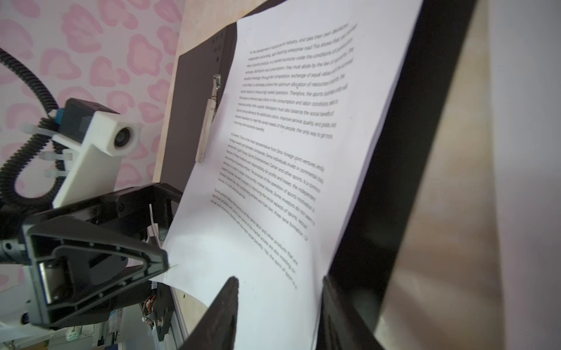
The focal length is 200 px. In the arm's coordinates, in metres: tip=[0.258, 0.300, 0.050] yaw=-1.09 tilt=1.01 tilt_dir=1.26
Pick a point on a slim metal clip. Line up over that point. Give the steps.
Slim metal clip: at (209, 121)
Going straight down, the gripper lands at: (320, 272)
Offset right in the picture ≈ -0.131 m
Offset up in the picture ≈ 0.130 m
Picture right, in the arm's axes = (cos(yaw), sin(yaw)) = (cos(-1.09), sin(-1.09)) = (0.462, -0.887)
Picture up, in the arm's axes = (-sin(yaw), cos(yaw)) = (0.887, 0.462)
Move = offset right × picture right + offset up × picture up = -0.131 × (0.462, -0.887) + 0.130 × (0.887, 0.462) = (0.055, 0.176) m
New position = tip + move = (0.258, 0.300) + (0.055, 0.176) = (0.313, 0.476) m
Distance to move = √(0.055² + 0.176²) = 0.184 m
Already lined up (within 0.02 m)? 0.184 ≥ 0.02, so no
